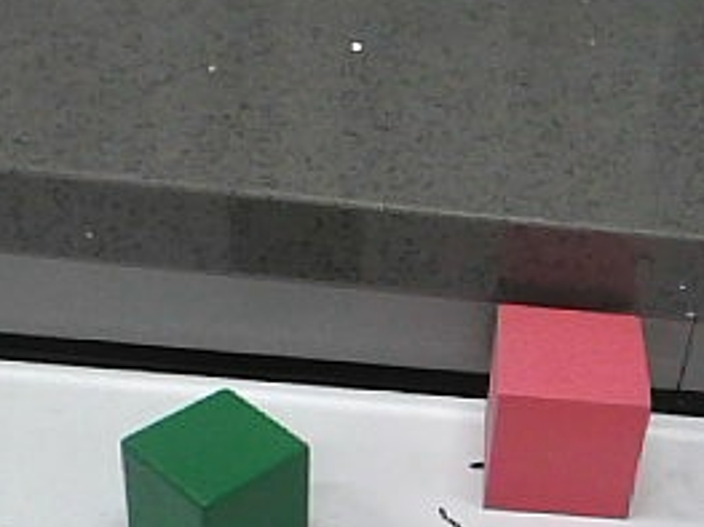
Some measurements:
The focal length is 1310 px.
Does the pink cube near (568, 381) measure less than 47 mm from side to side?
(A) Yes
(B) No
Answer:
(B)
